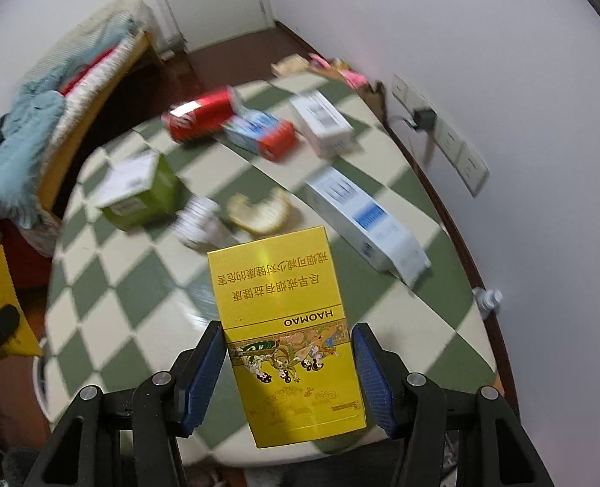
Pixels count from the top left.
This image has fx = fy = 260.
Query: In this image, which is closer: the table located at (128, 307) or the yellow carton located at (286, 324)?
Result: the yellow carton
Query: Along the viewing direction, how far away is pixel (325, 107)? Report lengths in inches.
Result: 12.3in
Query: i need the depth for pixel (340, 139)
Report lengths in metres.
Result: 0.299m
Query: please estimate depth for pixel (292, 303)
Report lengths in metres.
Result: 0.110m
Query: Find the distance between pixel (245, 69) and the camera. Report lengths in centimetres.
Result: 138.1cm
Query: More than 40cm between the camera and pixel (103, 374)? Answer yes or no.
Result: no
